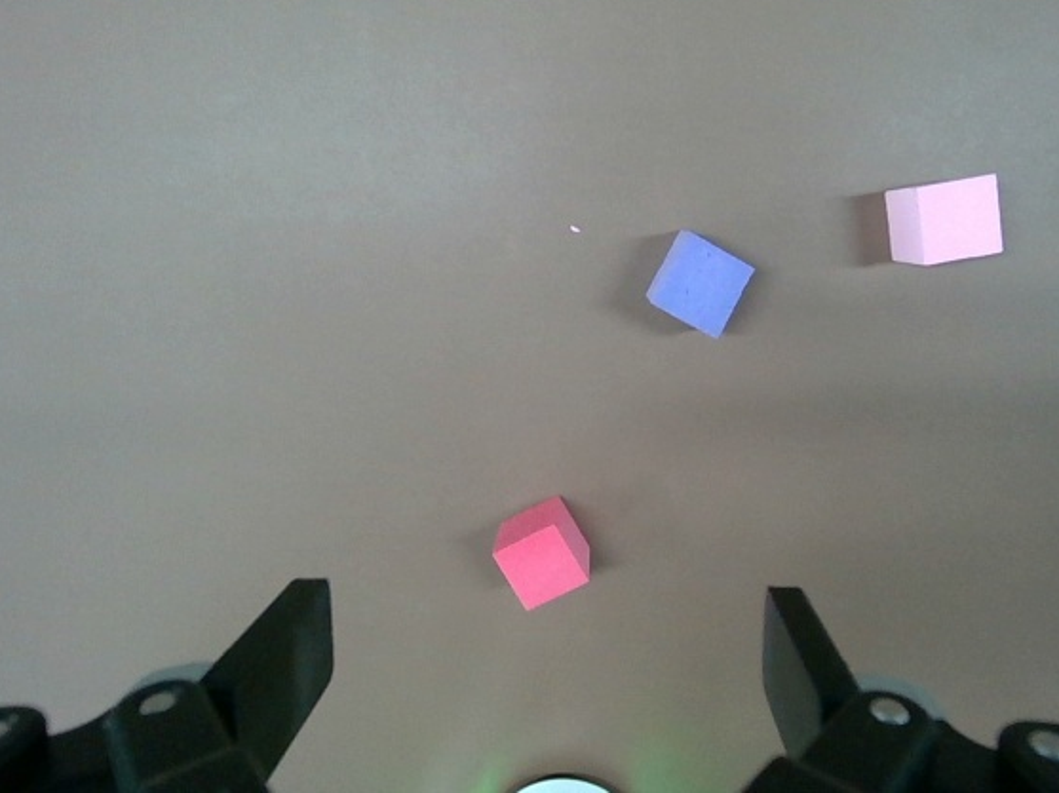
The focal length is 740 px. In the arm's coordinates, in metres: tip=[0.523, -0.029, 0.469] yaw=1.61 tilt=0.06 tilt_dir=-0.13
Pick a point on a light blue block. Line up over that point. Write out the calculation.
Light blue block: pixel (700, 280)
Where the gripper would land: (589, 334)
Error right in the picture: about 0.086 m
Error up in the picture: about 0.049 m
Picture right, in the arm's axes = (cos(yaw), sin(yaw)) = (cos(1.61), sin(1.61)) = (-0.039, 0.999)
Picture up, in the arm's axes = (-sin(yaw), cos(yaw)) = (-0.999, -0.039)
Move = error right * picture right + error up * picture up = 0.086 * (-0.039, 0.999) + 0.049 * (-0.999, -0.039) = (-0.052, 0.084) m
New position = tip + move = (0.523, -0.029) + (-0.052, 0.084) = (0.471, 0.055) m
Distance to move = sqrt((-0.052)^2 + 0.084^2) = 0.099 m
Lined up to begin with (within 0.02 m)? 0.099 >= 0.02, so no
